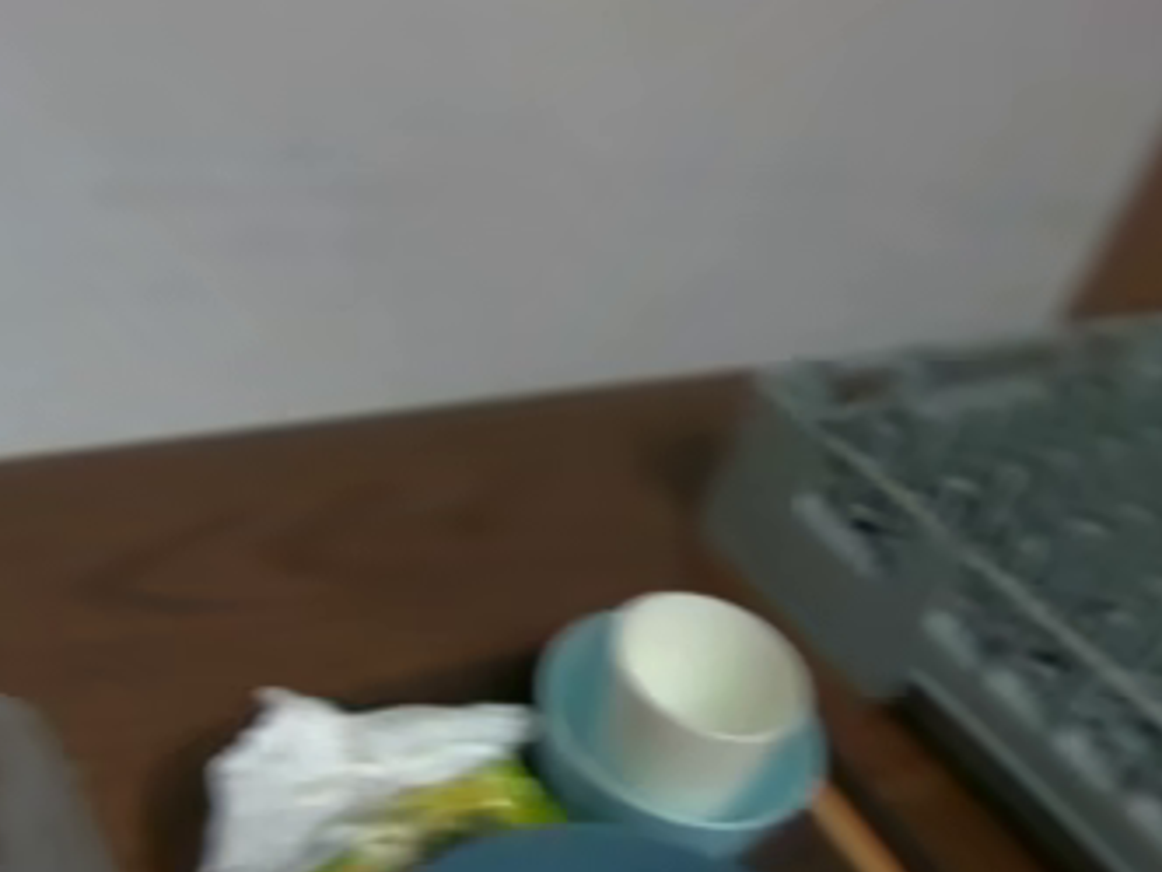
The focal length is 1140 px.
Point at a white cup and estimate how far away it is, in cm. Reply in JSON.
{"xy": [708, 688], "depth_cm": 45.6}
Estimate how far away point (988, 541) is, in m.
0.697
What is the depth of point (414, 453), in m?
0.663
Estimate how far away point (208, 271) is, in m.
0.566
